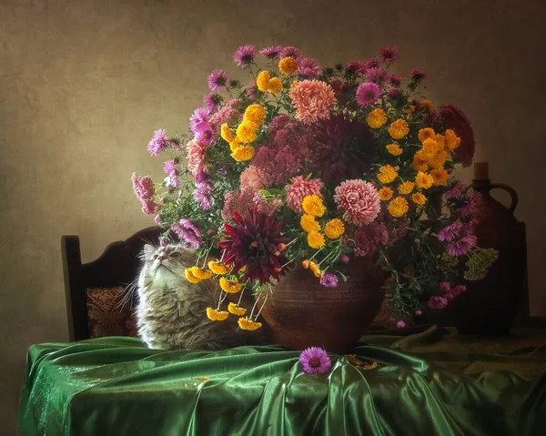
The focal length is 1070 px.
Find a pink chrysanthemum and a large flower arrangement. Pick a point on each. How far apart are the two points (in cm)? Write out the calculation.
Pink chrysanthemum: pixel (358, 201), depth ≈ 199.9 cm
Large flower arrangement: pixel (318, 182), depth ≈ 202.3 cm
Gap in the image plane ≈ 8.1 cm
Depth gap = 202.3 − 199.9 = 2.4 cm
Straight-line distance = √(gap in the image plane² + depth gap²) = √(8.1² + 2.4²) = 8.4 cm
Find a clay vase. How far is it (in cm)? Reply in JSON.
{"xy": [503, 273], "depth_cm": 239.1}
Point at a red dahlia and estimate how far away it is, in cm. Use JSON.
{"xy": [255, 246], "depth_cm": 197.1}
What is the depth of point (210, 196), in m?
2.181
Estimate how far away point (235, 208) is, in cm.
205.0
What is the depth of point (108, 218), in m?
3.309
